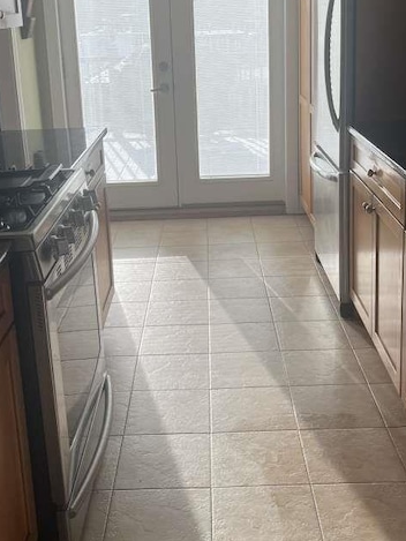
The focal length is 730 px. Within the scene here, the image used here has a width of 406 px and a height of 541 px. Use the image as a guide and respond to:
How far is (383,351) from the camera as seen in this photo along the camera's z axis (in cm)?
274

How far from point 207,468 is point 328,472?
1.24ft

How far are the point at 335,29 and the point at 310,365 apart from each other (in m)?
1.43

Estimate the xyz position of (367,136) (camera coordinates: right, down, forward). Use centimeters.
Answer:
(63, -51, 278)

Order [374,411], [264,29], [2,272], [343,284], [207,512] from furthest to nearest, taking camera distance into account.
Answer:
[264,29], [343,284], [374,411], [207,512], [2,272]

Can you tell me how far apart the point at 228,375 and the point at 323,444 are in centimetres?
57

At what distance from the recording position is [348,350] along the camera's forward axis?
309 cm

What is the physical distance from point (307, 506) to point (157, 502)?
439mm

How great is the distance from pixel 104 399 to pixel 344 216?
1344 millimetres

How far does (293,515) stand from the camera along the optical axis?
2.18 metres

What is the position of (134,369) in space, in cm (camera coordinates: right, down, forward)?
(-28, 40, 303)

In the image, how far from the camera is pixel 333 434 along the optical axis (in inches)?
99.9

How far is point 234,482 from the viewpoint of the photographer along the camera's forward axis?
2.33 meters

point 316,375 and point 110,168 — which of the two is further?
point 110,168

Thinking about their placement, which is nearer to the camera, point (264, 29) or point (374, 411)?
point (374, 411)

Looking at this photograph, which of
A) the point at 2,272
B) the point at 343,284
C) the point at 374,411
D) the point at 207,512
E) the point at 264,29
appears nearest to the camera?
the point at 2,272

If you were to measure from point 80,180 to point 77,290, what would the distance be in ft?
1.70

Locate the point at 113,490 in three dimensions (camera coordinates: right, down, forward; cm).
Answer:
(-27, 66, 232)

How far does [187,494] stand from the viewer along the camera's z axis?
2.28 m

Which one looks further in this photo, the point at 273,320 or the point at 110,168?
the point at 110,168

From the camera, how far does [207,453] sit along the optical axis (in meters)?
2.47

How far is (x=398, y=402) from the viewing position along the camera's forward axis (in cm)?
270

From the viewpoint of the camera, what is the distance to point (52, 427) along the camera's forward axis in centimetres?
188
